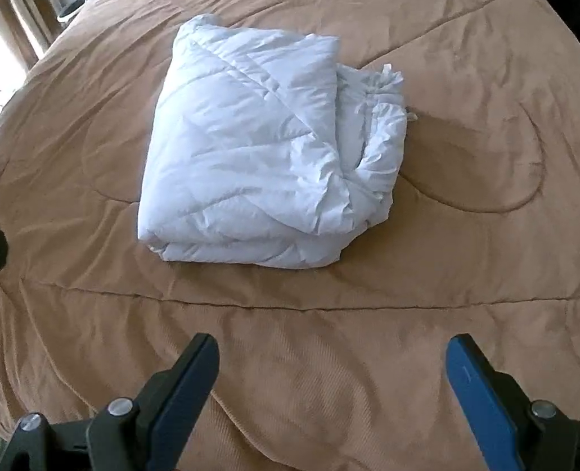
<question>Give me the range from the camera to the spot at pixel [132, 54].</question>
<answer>Close to 51.8 centimetres.</answer>
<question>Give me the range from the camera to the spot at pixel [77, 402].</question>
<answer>Close to 26.2 centimetres.</answer>
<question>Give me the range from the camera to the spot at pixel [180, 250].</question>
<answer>Close to 33.2 centimetres.</answer>
